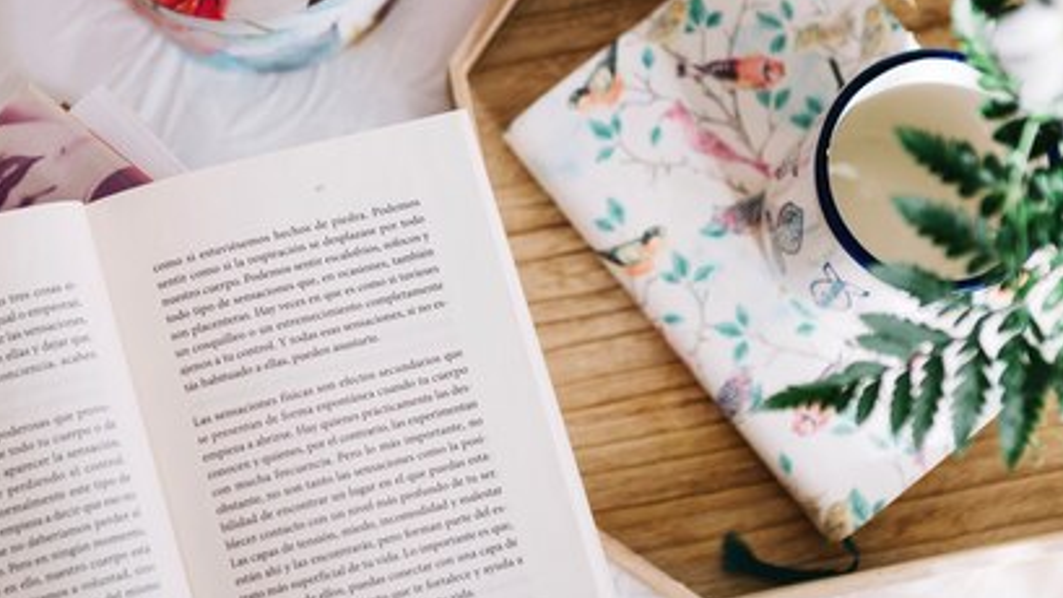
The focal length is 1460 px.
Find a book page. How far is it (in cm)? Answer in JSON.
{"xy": [359, 448], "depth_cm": 53.9}
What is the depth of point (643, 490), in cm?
59.3
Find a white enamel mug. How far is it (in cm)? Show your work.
Pixel: (814, 206)
Edges: (801, 295), (908, 50)
Apparent size = √((908 - 801)² + (295 - 50)²) = 267 px
Actual size ≈ 9.8 cm
Distance from the camera = focal length × actual size / apparent size = 1460 × 9.8 / 267 = 53.6 cm
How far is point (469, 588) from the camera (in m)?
0.537
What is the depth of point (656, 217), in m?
0.592
